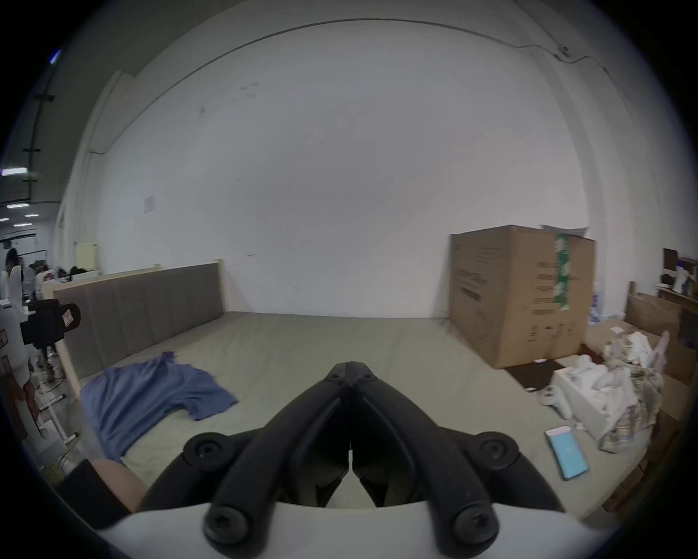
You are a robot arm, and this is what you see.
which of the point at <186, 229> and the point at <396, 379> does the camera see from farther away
point at <186, 229>
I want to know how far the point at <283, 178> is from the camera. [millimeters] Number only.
1184
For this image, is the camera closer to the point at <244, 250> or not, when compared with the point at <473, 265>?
No
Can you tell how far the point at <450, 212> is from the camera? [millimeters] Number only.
1083
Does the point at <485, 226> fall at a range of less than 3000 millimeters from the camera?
Yes
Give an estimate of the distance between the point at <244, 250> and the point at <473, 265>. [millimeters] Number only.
1363
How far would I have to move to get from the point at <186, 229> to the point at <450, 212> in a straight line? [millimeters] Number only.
1940
